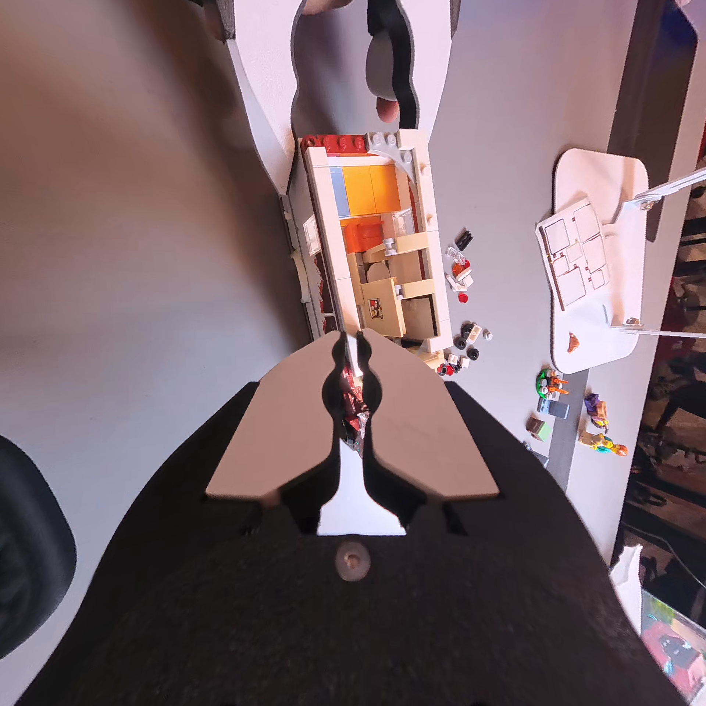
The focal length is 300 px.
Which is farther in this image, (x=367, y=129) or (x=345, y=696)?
(x=367, y=129)

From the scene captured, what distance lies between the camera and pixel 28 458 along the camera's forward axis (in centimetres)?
15.0

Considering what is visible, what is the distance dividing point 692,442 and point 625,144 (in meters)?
3.068

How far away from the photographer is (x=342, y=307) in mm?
140

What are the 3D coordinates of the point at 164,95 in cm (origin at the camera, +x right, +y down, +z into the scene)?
(-10.0, -13.7, 15.8)

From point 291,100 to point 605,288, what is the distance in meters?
0.358

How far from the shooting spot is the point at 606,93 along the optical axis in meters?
0.306

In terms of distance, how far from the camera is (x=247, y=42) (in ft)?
0.364

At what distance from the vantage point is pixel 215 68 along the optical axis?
0.166 meters

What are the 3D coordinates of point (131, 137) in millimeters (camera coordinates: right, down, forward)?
(-115, -112, 154)

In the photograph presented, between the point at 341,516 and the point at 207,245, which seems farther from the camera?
the point at 341,516

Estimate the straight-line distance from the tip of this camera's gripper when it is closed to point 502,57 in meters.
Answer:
0.287

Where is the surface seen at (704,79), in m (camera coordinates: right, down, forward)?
(0.453, -0.353, 0.382)

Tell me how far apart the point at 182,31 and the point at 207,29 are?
0.045 ft

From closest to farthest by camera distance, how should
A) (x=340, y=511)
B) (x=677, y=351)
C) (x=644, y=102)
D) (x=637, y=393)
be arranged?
(x=340, y=511), (x=644, y=102), (x=637, y=393), (x=677, y=351)

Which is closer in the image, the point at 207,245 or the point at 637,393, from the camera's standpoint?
the point at 207,245

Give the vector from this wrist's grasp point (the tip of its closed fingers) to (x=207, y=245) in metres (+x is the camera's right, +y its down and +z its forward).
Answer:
(-0.085, -0.055, 0.030)

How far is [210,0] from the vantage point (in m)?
0.111

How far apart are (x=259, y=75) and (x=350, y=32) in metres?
0.131

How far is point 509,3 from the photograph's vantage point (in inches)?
9.56

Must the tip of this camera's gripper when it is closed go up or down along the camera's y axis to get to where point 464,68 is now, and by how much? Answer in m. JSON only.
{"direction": "up", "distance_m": 0.215}

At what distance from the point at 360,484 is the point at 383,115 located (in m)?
0.261

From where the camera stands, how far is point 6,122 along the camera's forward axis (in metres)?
0.135

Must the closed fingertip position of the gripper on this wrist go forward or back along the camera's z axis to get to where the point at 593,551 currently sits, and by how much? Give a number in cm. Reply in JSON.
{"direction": "back", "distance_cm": 9.0}

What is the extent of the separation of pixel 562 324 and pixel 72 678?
38.5cm

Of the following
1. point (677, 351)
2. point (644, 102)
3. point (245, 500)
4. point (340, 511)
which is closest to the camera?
point (245, 500)

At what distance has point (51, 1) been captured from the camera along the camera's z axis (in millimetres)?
137
